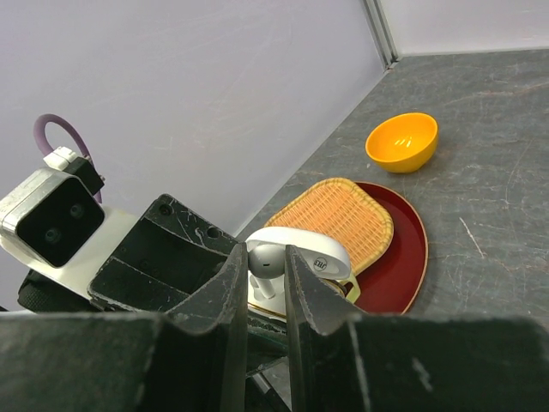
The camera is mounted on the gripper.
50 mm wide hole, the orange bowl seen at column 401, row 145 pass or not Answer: no
